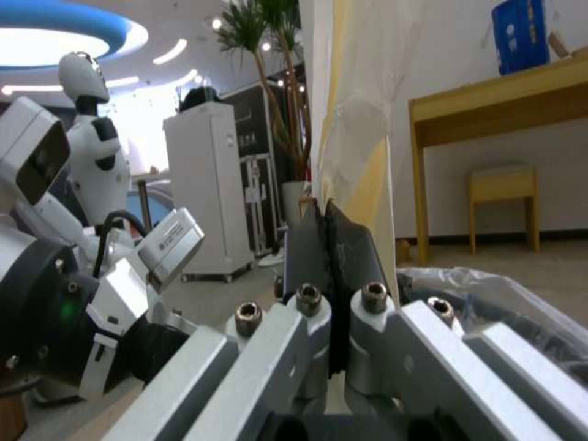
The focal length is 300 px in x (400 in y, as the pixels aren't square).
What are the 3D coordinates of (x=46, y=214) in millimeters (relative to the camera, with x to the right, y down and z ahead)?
(-908, -13, 1081)

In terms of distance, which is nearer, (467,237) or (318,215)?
(318,215)

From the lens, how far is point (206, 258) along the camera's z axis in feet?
8.927

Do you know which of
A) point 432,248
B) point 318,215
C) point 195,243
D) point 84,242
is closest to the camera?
point 318,215

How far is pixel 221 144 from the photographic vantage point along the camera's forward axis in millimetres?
2568

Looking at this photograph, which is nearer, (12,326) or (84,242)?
(12,326)

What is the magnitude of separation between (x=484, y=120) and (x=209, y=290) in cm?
227.0

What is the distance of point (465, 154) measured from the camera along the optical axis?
2097mm

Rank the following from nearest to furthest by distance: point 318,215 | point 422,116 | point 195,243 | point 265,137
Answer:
point 318,215, point 195,243, point 422,116, point 265,137

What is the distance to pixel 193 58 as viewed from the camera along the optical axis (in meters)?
5.295

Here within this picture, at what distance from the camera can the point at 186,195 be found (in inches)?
107.37

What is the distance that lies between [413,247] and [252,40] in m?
2.395

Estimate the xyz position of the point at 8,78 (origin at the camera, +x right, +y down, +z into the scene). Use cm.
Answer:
(-477.3, -176.2, 495.9)

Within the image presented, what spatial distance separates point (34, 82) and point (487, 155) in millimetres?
6777

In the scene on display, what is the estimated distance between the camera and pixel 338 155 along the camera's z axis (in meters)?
0.143

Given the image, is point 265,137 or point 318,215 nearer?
point 318,215

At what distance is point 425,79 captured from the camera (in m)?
2.094

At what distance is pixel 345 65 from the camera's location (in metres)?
0.135

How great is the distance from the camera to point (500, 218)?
201.8cm

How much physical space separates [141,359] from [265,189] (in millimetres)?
3078

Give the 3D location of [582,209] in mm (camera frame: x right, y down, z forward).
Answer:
(1761, -44, 1815)

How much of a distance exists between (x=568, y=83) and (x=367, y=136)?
194.7 cm

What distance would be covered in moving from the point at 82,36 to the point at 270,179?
3634 mm
